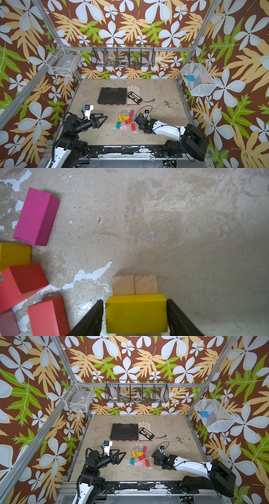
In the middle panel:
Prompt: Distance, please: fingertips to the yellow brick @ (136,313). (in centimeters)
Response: 1.1 cm

